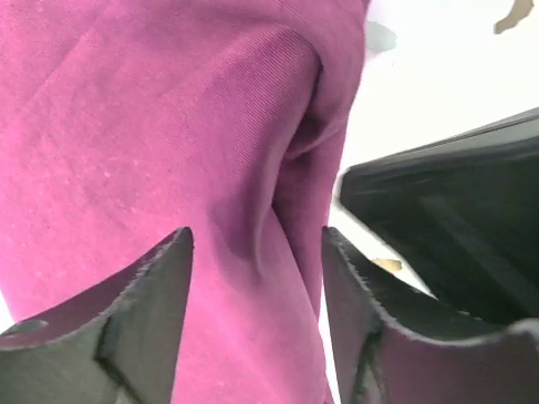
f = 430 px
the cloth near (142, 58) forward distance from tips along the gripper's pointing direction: 1.8 in
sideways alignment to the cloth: left 1.6 in
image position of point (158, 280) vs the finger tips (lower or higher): lower
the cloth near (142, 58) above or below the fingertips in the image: above
